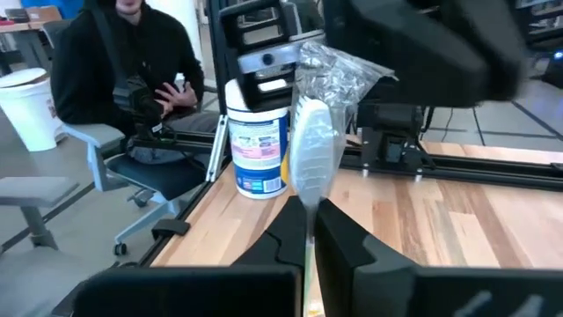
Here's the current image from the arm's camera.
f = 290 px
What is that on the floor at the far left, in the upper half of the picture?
a white bucket
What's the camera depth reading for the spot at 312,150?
Roughly 0.100 metres from the viewpoint.
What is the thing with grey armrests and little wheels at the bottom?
It is an office chair.
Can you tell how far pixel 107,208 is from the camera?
1.867 metres or so.
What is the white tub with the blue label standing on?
The tub is standing on a wooden tabletop.
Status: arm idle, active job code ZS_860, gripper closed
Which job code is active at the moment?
The active job code is ZS_860.
